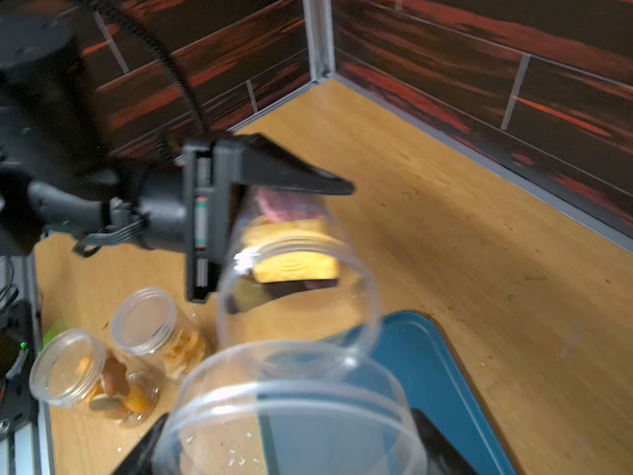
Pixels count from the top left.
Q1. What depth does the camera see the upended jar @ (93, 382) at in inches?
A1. 12.6 inches

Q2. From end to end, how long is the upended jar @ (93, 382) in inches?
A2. 5.5 inches

